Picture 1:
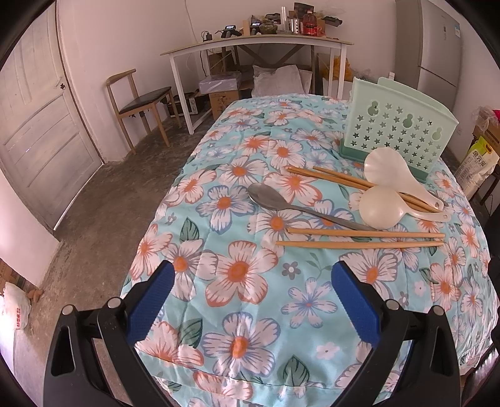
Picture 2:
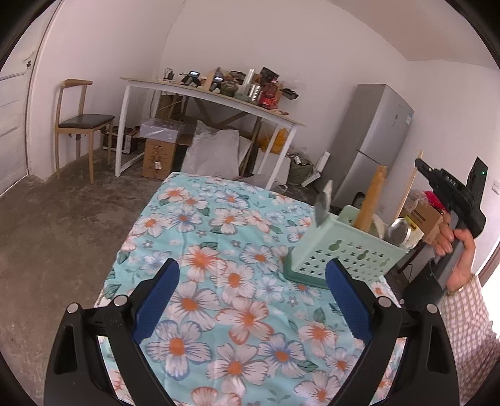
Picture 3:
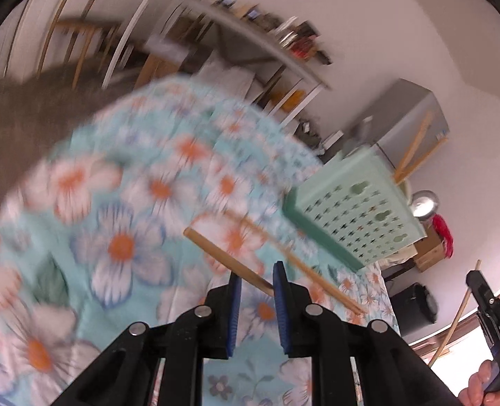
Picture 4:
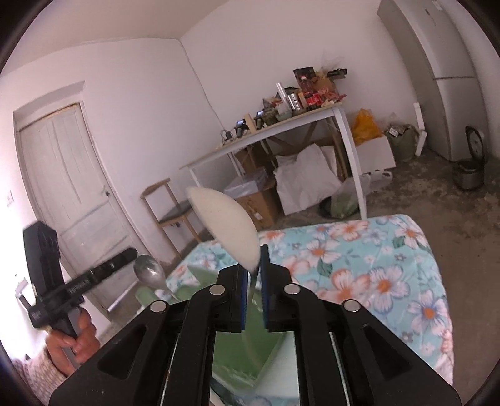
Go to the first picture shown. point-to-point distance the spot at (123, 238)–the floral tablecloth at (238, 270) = 0.902 m
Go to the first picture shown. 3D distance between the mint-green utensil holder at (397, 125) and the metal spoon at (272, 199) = 0.218 m
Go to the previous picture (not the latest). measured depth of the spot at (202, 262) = 0.145 m
